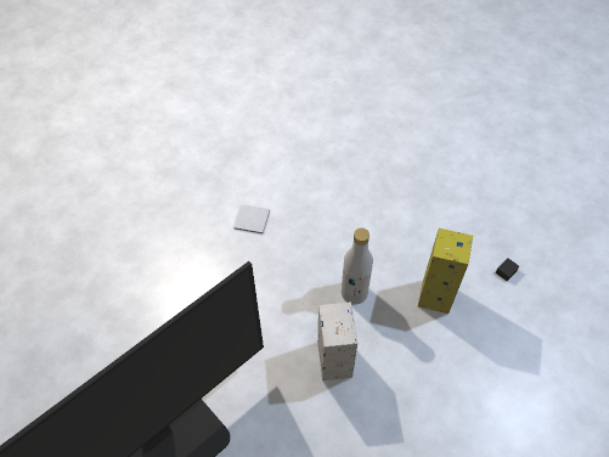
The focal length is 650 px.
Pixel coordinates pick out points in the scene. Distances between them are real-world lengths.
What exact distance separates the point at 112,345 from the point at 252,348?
13.10 inches

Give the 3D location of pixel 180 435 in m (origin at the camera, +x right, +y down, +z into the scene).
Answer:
(-0.241, 0.403, 1.243)

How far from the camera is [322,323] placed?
1.20 m

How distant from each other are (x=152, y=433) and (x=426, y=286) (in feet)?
2.00

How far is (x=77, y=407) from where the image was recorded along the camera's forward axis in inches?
36.01

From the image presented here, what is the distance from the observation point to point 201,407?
127.5cm

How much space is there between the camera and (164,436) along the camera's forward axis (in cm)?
123.2

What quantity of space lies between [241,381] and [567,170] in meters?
0.97

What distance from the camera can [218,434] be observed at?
1.24 m

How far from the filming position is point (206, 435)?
124.3 cm

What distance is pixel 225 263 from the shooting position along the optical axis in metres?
1.48

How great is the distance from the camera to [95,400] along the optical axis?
0.94 metres

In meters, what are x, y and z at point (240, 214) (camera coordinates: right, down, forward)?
(-0.154, -0.032, 1.549)

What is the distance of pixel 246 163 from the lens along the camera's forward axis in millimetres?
1648

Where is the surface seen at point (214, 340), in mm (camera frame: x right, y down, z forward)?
(-153, 192, 1093)
